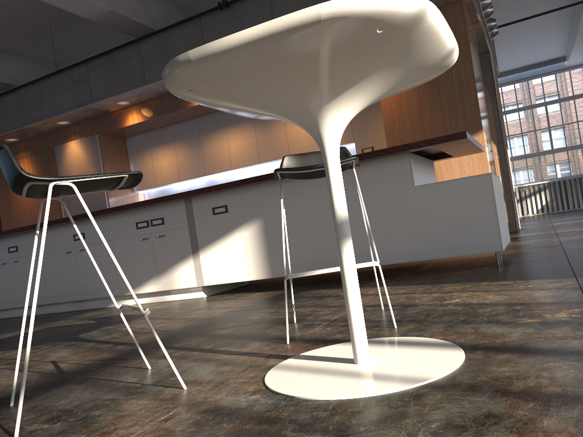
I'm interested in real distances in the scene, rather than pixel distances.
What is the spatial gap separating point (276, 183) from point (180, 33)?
3.43 m

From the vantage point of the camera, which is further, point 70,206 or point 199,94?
point 70,206

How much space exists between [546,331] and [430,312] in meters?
0.66

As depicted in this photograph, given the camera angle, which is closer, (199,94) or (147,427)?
(147,427)

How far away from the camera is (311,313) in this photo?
2.73 meters

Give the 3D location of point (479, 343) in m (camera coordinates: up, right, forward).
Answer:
(-0.37, 0.53, 1.61)

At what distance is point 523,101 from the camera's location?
45.2 feet

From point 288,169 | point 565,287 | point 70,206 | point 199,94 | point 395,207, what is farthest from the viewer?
point 70,206

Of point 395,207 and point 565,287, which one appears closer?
point 565,287

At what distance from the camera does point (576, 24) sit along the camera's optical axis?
9659 millimetres

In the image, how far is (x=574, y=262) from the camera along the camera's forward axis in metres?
3.19

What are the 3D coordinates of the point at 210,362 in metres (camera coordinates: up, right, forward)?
(-0.51, -0.39, 1.93)

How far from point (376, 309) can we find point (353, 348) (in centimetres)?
99

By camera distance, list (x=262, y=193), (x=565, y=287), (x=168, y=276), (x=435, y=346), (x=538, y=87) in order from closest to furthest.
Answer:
(x=435, y=346), (x=565, y=287), (x=262, y=193), (x=168, y=276), (x=538, y=87)

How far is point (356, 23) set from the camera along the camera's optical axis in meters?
1.17

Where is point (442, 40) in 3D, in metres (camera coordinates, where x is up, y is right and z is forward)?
(0.52, 0.36, 1.40)

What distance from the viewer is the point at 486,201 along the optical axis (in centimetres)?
351

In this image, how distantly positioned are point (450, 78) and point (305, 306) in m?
3.69

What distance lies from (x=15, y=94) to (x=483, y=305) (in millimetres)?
8096

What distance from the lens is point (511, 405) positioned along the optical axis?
1081 mm

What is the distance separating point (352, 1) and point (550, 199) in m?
13.7

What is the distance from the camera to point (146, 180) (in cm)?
815

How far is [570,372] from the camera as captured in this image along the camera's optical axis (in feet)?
4.03
